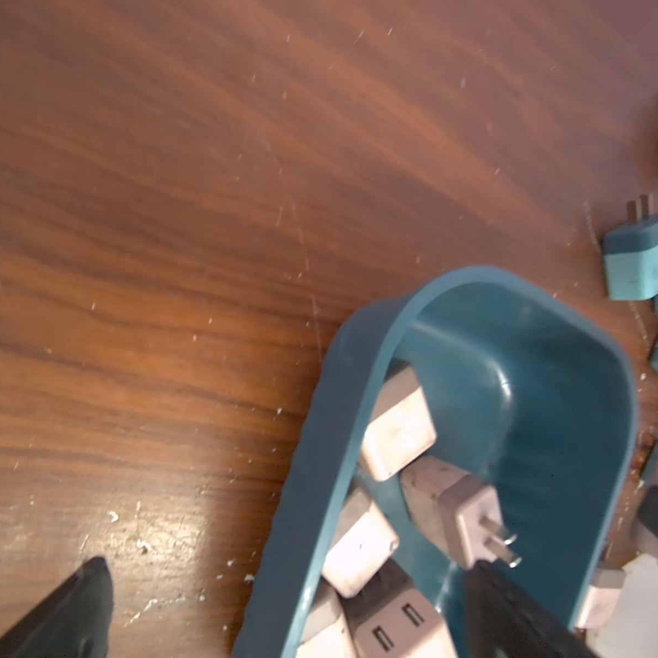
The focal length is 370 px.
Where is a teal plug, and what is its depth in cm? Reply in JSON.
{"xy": [642, 245], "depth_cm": 23.3}
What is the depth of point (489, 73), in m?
0.215
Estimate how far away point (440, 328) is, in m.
0.208
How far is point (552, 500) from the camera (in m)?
0.206
